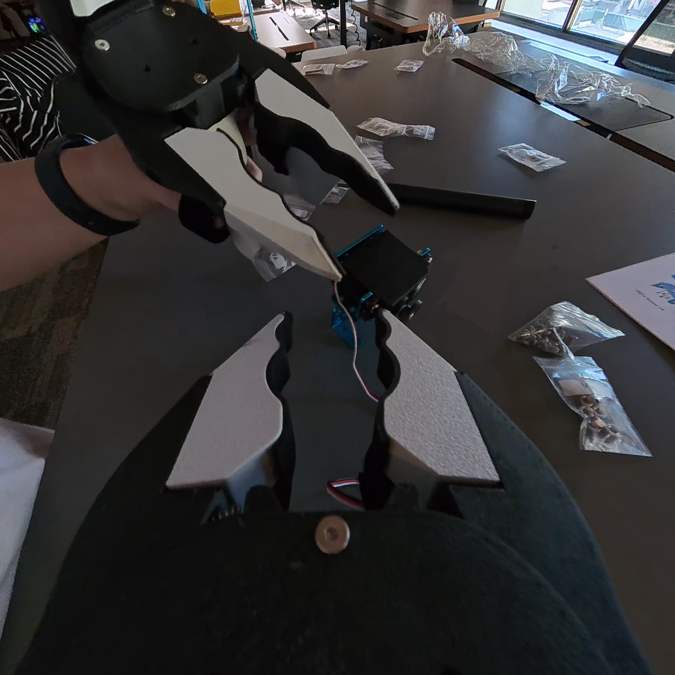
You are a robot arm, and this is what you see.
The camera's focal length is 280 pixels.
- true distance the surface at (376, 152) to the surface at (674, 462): 15.1in
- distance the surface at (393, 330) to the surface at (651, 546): 6.2in
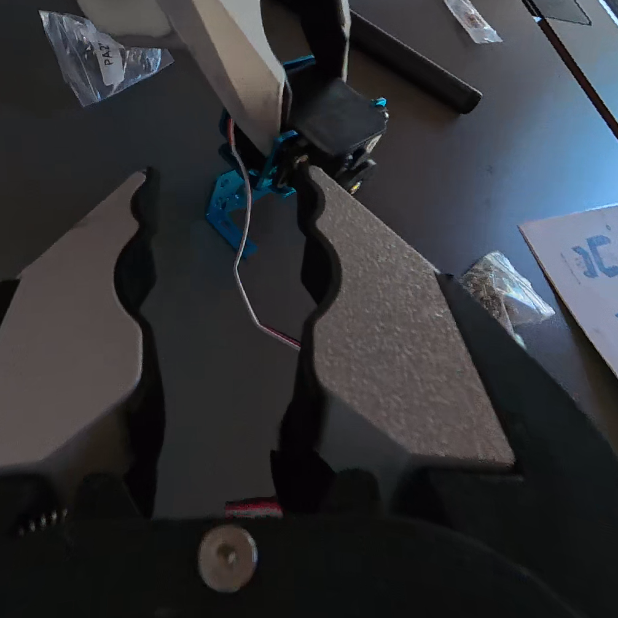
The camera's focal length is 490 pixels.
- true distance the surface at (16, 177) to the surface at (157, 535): 6.0in
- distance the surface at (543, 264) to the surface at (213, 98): 8.3in
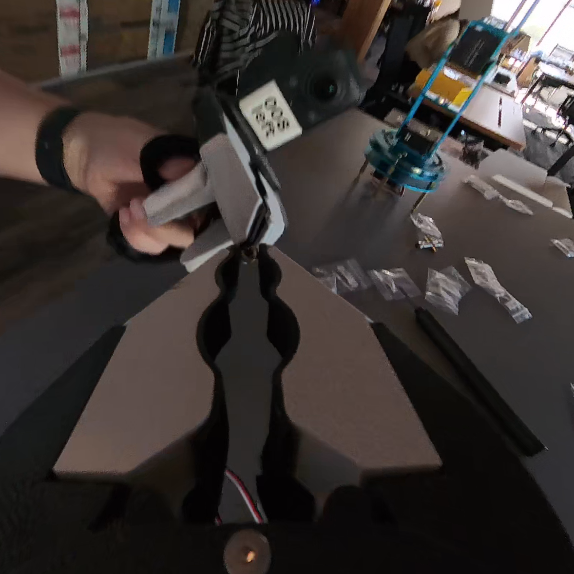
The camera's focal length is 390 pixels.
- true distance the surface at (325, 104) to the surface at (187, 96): 128.2in
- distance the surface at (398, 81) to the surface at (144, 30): 83.6in
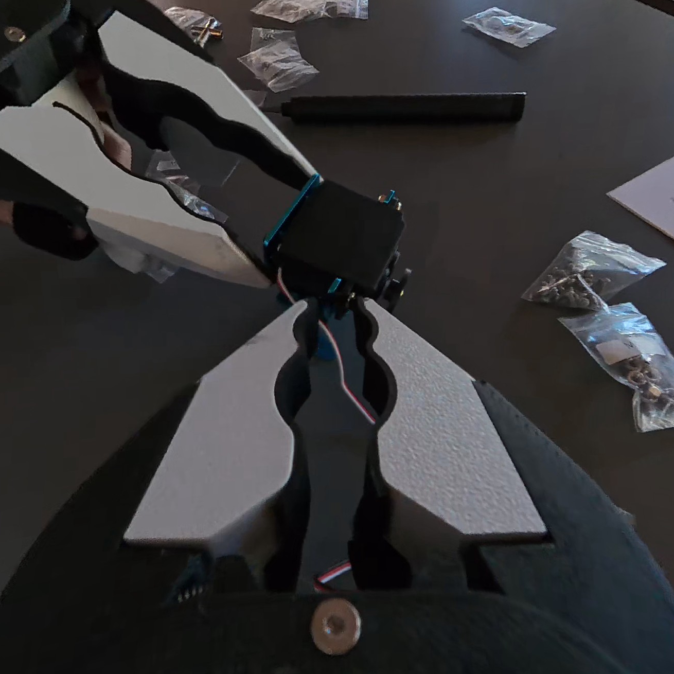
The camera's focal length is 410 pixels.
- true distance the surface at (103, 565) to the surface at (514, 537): 2.4in
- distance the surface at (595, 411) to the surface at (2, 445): 10.2in
